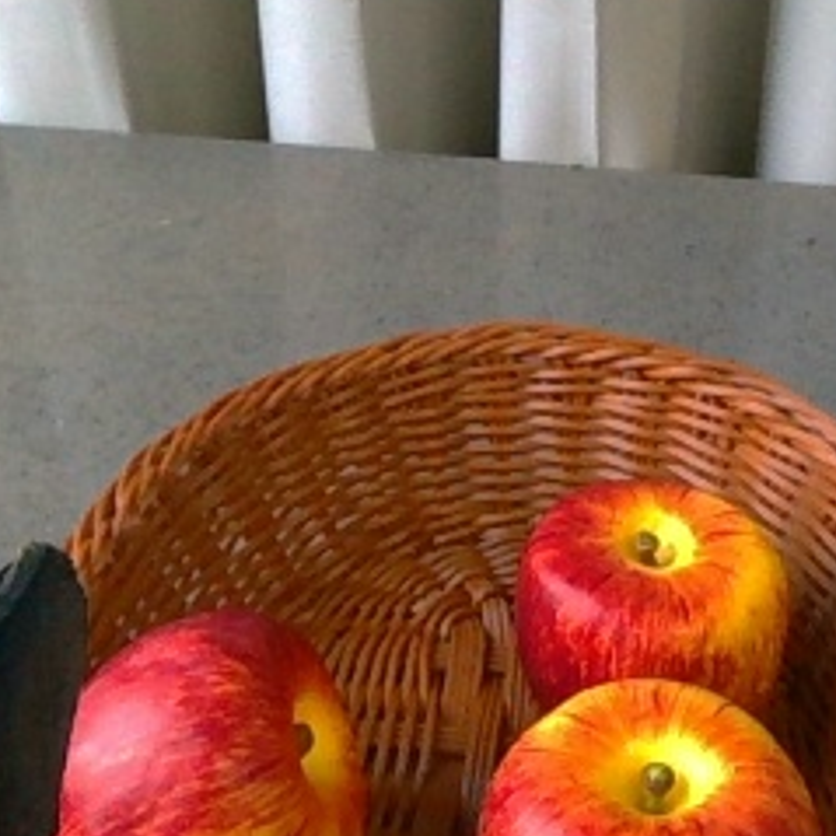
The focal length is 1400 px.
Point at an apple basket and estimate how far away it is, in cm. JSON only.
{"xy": [358, 494], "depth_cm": 43.5}
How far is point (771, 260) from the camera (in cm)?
62.6
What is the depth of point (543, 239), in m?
0.64
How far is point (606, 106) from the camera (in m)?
0.67
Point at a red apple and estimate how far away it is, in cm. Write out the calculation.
Location: (645, 578)
Edge pixels: (515, 590), (788, 598)
Apparent size = sqrt((788 - 515)^2 + (598 - 590)^2) = 273 px
True size ≈ 6.7 cm
Distance = focal length * true size / apparent size = 1400 * 6.7 / 273 = 34.4 cm
